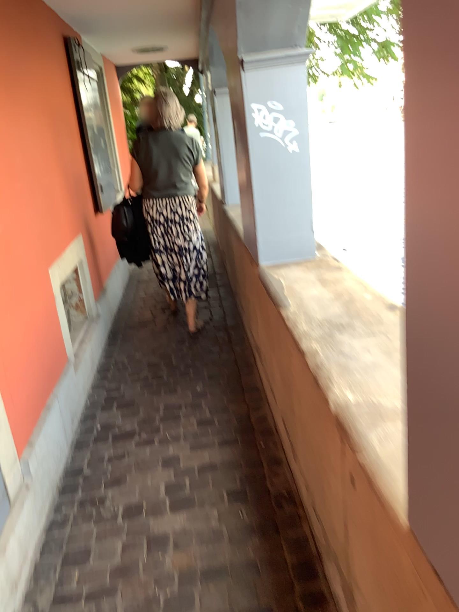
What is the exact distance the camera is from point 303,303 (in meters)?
1.91

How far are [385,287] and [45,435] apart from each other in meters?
1.50

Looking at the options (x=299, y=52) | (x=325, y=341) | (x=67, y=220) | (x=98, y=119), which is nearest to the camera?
(x=325, y=341)

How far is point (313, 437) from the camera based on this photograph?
1.57 meters

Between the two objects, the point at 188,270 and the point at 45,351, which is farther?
the point at 188,270

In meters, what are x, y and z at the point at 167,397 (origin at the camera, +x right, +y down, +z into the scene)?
(-0.34, 0.54, 2.84)

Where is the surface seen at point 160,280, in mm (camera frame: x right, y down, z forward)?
(-498, -143, 3725)

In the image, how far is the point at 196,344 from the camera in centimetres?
354

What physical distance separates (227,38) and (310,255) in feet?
3.43

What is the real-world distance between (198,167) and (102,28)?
165 cm

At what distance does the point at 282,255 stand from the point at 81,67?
7.96 ft

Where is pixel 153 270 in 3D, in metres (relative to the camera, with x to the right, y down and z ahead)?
(-0.55, -0.21, 3.74)

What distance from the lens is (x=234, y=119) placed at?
2.35 metres

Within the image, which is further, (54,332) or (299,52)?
(54,332)

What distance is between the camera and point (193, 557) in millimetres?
1748

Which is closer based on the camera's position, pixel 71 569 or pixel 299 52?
pixel 71 569

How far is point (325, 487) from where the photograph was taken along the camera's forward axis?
1514 millimetres

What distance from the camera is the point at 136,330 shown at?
12.8 feet

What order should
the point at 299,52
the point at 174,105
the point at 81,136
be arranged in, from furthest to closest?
the point at 81,136
the point at 174,105
the point at 299,52

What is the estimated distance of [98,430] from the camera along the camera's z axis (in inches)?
101

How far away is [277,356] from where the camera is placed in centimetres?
218

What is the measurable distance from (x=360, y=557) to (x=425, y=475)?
530 mm

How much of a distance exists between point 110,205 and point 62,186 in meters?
1.09
